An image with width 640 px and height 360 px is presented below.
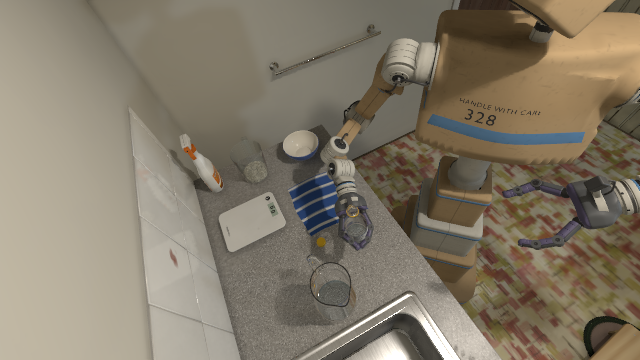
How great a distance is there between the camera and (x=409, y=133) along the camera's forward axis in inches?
94.51

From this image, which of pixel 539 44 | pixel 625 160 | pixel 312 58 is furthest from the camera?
pixel 625 160

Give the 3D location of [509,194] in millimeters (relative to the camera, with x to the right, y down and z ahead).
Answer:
(409, 31, 600)

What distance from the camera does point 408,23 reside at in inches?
62.94

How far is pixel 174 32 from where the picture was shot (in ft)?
3.664

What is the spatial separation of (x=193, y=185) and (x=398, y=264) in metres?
0.858

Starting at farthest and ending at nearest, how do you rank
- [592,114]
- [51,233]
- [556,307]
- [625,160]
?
[625,160], [556,307], [592,114], [51,233]

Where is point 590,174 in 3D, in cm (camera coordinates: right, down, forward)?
(191.9, -3.9, 197.0)

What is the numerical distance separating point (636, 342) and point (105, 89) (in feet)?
7.727

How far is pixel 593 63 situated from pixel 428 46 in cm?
32.5

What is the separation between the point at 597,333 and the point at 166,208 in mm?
2103

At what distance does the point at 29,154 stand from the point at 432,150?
2.303 m

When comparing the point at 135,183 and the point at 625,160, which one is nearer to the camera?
the point at 135,183

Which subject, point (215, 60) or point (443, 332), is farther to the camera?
point (215, 60)

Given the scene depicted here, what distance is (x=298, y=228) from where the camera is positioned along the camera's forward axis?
39.06 inches

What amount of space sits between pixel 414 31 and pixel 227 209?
1481mm

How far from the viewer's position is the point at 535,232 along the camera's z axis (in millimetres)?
1782

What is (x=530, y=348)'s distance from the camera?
1.442m

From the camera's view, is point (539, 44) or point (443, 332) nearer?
point (539, 44)

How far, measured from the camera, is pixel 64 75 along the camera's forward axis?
1.916 ft

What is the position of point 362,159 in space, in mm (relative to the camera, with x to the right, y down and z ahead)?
(352, -170, 2298)

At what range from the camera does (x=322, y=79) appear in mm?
1604

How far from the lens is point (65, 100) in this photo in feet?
1.786
